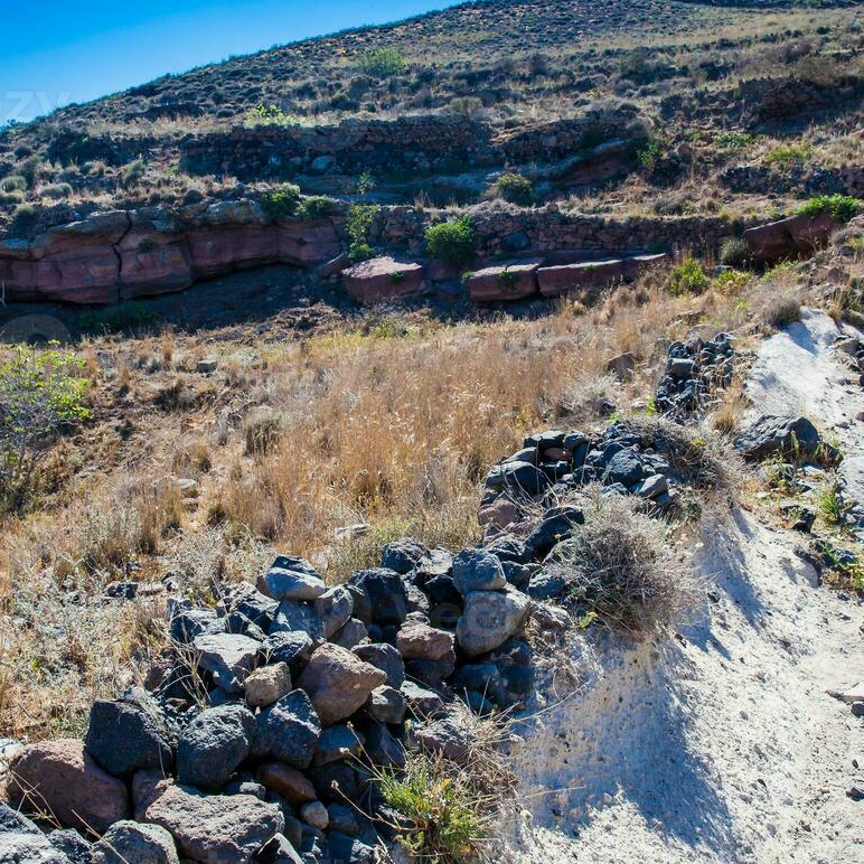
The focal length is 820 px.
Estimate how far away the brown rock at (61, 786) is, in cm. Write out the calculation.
Edges: (19, 753), (127, 816)
Physical size ~ 33.8 cm
Size in pixels = sqrt((127 - 19)**2 + (816 - 753)**2) = 125 px
Depth = focal length * physical size / size in pixels = 820 * 33.8 / 125 = 221.7 cm
